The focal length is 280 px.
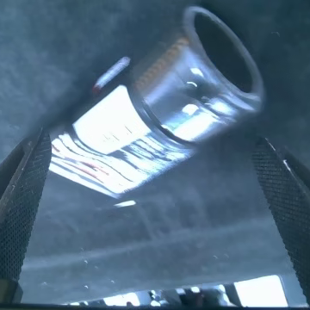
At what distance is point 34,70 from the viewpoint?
0.13 meters

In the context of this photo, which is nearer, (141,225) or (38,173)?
(38,173)

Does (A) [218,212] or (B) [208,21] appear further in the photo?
(A) [218,212]

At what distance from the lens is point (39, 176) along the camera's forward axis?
108 millimetres

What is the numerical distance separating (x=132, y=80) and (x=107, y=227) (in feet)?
0.53

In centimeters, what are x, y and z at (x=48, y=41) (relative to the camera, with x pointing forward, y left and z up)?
(12.3, 4.8, 5.1)

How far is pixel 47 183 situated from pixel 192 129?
0.428 ft

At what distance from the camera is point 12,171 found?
9.6 cm

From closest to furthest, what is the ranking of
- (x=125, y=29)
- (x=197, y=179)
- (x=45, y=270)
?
(x=125, y=29)
(x=197, y=179)
(x=45, y=270)

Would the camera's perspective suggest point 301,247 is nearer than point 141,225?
Yes

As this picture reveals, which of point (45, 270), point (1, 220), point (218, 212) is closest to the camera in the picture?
point (1, 220)

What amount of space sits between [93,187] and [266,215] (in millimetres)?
137

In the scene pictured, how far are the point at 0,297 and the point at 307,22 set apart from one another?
0.14 m

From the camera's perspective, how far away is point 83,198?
20.6cm

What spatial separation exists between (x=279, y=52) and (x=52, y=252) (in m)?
0.25

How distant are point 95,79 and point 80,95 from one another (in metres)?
0.01

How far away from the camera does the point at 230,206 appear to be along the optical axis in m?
0.22

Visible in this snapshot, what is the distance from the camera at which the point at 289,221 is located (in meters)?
0.10

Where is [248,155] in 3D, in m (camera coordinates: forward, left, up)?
(0.178, -0.057, 0.000)

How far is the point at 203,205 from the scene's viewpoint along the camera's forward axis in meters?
0.21

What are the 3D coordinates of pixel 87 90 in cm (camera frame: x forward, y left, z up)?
(14.2, 3.5, 3.3)

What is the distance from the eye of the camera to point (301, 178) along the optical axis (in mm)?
104

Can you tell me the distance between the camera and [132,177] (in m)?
0.15
